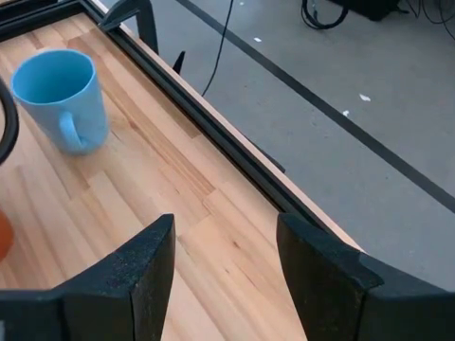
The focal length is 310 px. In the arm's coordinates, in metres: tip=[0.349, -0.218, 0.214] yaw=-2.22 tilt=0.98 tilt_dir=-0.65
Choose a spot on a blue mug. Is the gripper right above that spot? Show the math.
Blue mug: pixel (54, 80)
Going straight down, the gripper lands at: (213, 327)
Offset right in the picture ≈ -0.190 m
Offset up in the picture ≈ 0.257 m
Picture right, in the arm's axes = (cos(yaw), sin(yaw)) = (cos(-2.22), sin(-2.22)) = (-0.605, -0.797)
Picture up, in the arm's axes = (-sin(yaw), cos(yaw)) = (0.797, -0.605)
Move = offset right * picture right + offset up * picture up = -0.190 * (-0.605, -0.797) + 0.257 * (0.797, -0.605) = (0.320, -0.004) m
New position = tip + move = (0.349, -0.218) + (0.320, -0.004) = (0.669, -0.222) m
Length of the move = sqrt(0.320^2 + (-0.004)^2) = 0.320 m
Lined up (within 0.02 m)? 0.320 >= 0.02, so no
